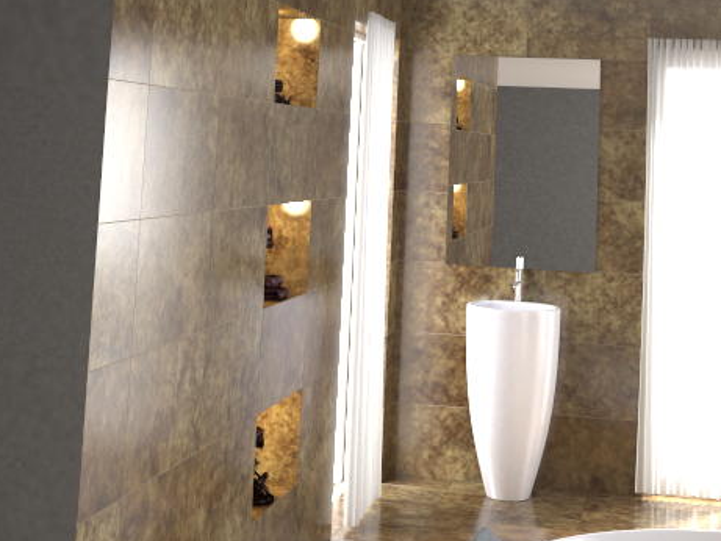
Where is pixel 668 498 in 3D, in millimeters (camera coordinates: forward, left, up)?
(6974, -1516, -1087)

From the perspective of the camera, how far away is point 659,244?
22.4 feet

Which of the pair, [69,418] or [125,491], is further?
[125,491]

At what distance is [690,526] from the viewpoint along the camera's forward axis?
255 inches

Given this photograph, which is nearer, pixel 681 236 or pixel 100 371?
pixel 100 371

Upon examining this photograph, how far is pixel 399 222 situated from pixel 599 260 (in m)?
1.05

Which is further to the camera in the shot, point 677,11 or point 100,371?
point 677,11

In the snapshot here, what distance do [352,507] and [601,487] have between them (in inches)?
58.3

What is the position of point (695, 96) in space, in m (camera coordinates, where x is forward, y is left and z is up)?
(6.74, -1.69, 0.86)

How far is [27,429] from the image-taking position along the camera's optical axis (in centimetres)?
350

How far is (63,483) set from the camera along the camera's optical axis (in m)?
3.48

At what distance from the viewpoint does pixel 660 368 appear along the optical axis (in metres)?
6.86

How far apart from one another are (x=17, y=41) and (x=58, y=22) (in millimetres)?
119

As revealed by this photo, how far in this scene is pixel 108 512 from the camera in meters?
3.67

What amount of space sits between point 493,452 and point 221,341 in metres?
2.63

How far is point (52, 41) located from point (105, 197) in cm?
42

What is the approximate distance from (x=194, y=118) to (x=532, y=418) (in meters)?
3.19

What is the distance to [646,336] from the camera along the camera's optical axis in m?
6.87

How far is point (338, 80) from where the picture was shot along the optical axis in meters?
5.68

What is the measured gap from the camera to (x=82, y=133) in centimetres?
341

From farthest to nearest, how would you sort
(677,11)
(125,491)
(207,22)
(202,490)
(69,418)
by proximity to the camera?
(677,11) → (202,490) → (207,22) → (125,491) → (69,418)

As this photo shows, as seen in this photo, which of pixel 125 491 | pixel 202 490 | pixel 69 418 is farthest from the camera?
pixel 202 490

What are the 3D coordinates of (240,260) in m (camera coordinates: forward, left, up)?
(4.56, 0.39, 0.04)
